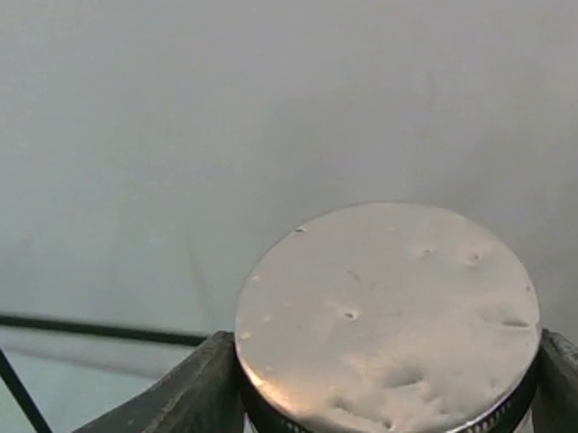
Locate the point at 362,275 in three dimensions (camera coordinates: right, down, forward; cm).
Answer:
(1.4, 1.1, 14.0)

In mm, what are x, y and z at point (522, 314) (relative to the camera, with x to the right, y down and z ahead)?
(42, 18, 127)

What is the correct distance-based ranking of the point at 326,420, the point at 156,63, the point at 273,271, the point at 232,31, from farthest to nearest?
the point at 156,63, the point at 232,31, the point at 273,271, the point at 326,420

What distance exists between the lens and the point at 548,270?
1.200 ft

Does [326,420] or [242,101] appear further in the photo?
[242,101]

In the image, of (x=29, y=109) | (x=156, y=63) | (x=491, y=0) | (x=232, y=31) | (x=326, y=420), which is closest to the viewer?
(x=326, y=420)

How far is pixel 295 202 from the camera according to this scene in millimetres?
392

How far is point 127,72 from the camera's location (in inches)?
14.70

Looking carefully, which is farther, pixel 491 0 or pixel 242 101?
pixel 242 101

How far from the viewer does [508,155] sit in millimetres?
331

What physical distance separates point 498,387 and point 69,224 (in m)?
0.38

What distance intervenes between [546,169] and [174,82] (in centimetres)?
18.1

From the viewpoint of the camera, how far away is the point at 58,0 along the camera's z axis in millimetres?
359

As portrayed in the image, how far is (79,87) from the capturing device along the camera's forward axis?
0.39 metres

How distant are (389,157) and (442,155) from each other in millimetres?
26

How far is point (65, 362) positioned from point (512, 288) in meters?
0.49

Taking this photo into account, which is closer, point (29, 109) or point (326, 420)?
point (326, 420)

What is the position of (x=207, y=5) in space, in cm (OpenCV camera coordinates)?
(-3.4, -9.1, 33.4)

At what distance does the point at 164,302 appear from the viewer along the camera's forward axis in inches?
19.08

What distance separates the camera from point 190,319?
1.599 feet

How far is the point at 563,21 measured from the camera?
0.930 ft

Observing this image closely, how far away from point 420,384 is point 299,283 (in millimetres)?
31
